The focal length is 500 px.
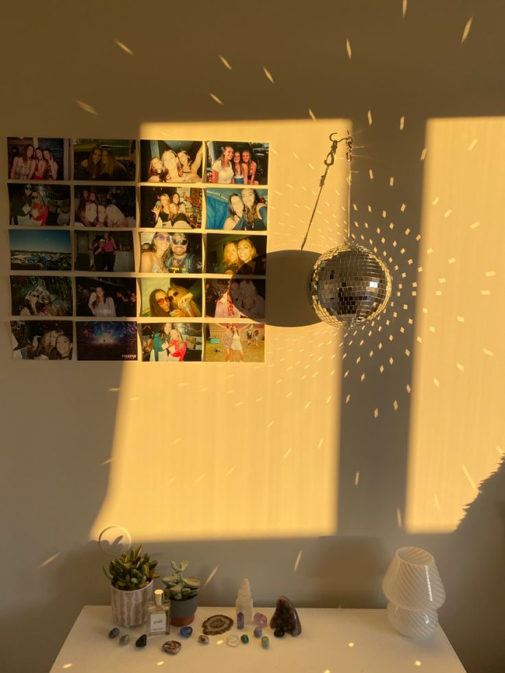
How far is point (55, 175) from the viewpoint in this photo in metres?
1.45

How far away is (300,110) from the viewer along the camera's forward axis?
1451mm

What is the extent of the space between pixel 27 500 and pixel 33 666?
1.79ft

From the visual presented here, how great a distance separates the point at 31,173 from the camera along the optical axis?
4.75 feet

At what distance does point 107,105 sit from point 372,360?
1.08m

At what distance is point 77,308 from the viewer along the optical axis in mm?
1479

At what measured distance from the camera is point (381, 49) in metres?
1.43

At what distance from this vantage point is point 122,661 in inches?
50.0

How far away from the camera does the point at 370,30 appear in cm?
142

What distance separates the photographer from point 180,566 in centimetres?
144

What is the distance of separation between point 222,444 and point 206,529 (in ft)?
0.90

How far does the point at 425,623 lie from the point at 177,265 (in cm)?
122

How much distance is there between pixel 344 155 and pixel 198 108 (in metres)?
0.44

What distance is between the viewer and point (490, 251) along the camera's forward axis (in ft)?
4.89

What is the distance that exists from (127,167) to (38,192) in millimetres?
269

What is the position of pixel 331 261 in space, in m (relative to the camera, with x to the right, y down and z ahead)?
(0.20, -0.20, 1.29)

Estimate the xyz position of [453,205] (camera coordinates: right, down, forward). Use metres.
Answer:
(0.60, -0.39, 1.48)

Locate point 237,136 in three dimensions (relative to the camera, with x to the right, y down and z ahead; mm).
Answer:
(-45, -583, 1454)
